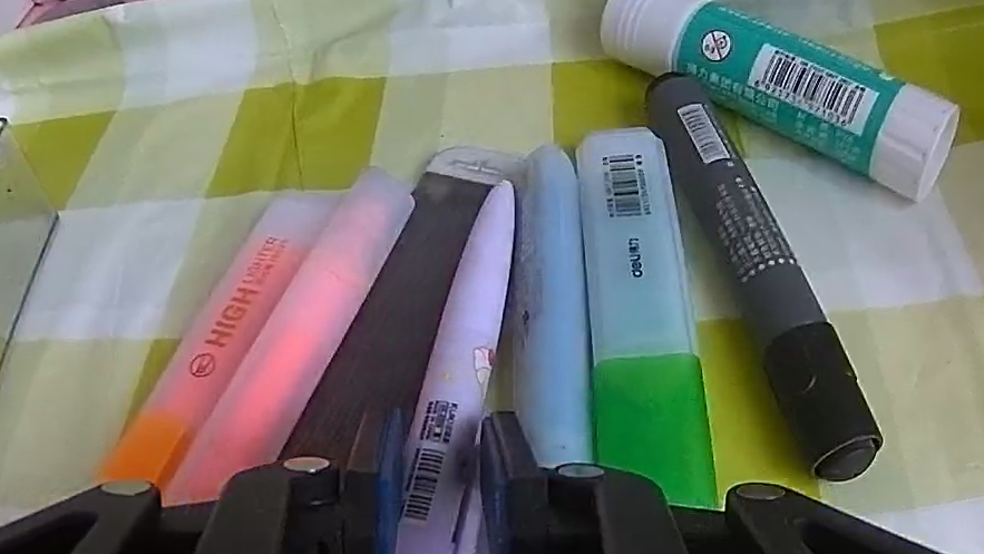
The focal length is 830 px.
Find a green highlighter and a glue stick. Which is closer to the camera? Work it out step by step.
Green highlighter: pixel (639, 310), depth ~ 18.5 cm
Glue stick: pixel (778, 87), depth ~ 21.7 cm
Compare the depths: 18.5 < 21.7
Closer to the camera: green highlighter
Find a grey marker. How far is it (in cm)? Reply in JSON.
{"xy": [756, 277], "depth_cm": 18.4}
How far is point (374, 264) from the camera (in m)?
0.208
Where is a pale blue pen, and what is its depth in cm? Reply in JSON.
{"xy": [555, 288], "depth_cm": 19.2}
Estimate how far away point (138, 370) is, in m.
0.217
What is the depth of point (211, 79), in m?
0.305
